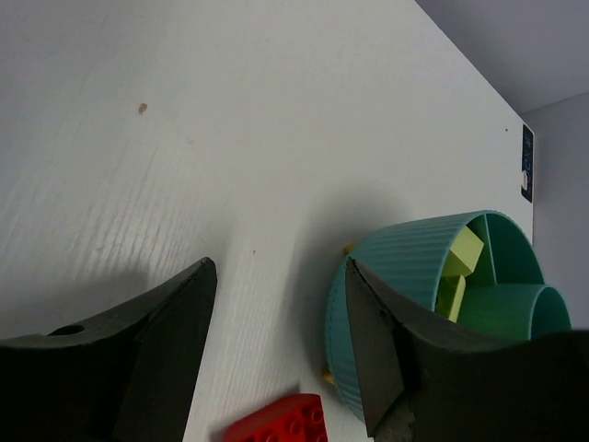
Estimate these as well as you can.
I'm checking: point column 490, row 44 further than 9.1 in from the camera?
yes

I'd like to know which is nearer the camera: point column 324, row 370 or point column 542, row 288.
point column 542, row 288

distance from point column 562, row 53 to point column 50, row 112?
21.5 in

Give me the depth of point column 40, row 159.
6.3 in

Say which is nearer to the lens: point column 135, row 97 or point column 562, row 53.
point column 135, row 97

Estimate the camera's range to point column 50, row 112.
6.5 in

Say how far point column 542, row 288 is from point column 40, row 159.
10.1 in

